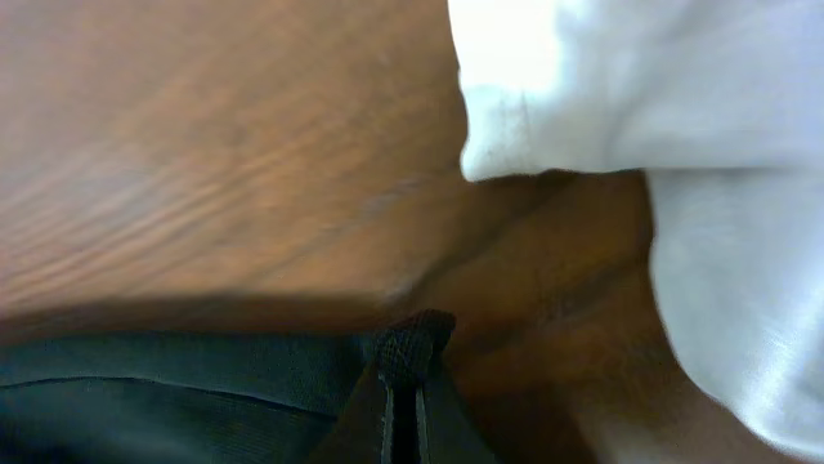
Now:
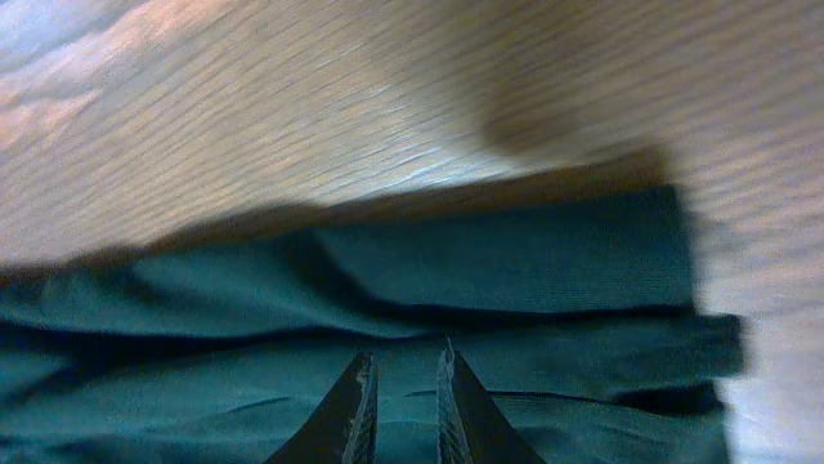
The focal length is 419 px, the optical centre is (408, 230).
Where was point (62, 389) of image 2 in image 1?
out of view
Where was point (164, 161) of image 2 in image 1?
out of view
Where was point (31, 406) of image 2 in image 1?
out of view
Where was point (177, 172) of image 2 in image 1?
out of view
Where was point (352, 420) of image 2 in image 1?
on the gripper
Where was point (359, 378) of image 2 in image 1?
on the gripper
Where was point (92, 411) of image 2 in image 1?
out of view
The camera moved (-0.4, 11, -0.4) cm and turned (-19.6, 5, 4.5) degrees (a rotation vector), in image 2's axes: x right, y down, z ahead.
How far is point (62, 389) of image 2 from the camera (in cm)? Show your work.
Match in image 1: out of view, so can't triangulate
Depth by eye ~ 22.1 cm
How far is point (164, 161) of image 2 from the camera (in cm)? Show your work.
Match in image 1: out of view, so can't triangulate
Depth by eye ~ 18.3 cm
